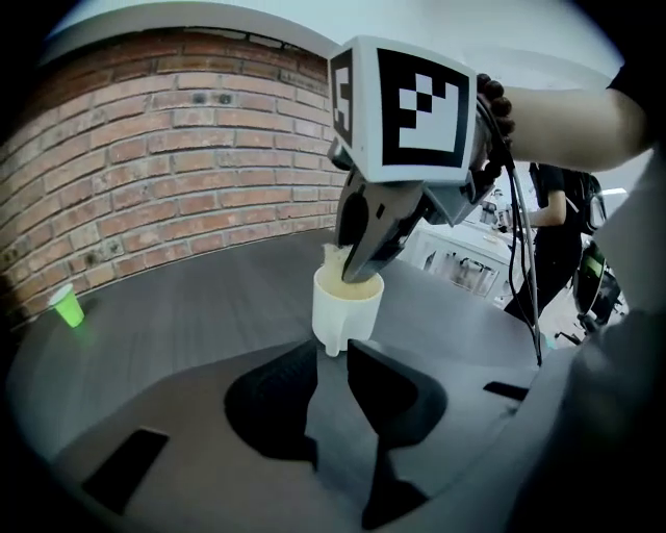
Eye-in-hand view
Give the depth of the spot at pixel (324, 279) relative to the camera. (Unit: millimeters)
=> It's roughly 192 mm from the lens.
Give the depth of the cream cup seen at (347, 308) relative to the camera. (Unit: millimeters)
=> It's roughly 157 mm from the lens.
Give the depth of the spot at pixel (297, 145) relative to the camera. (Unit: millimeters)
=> It's roughly 478 mm from the lens.
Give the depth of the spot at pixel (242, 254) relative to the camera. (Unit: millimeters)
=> It's roughly 434 mm from the lens.
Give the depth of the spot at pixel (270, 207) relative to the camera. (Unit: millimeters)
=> It's roughly 515 mm from the lens.
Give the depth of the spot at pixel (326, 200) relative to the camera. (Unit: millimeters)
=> It's roughly 664 mm from the lens.
